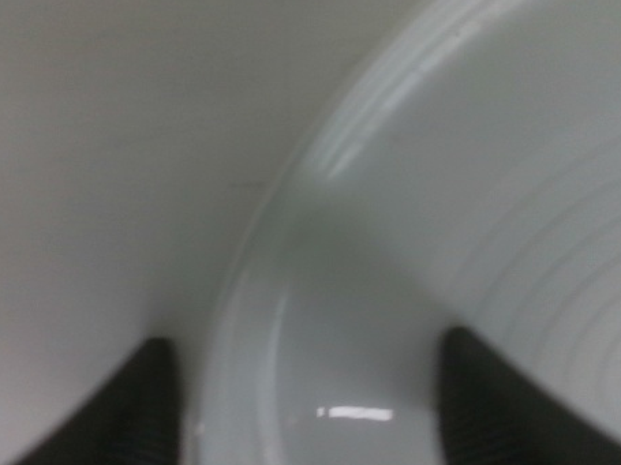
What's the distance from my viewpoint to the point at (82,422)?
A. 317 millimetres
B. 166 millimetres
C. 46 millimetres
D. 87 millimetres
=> D
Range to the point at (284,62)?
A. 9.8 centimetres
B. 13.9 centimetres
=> A
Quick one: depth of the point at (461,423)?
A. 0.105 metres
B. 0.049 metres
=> A
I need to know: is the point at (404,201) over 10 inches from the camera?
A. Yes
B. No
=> B
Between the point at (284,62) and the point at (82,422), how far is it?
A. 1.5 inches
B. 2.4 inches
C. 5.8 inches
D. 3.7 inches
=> B
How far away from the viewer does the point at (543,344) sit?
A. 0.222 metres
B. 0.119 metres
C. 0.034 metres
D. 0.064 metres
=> B
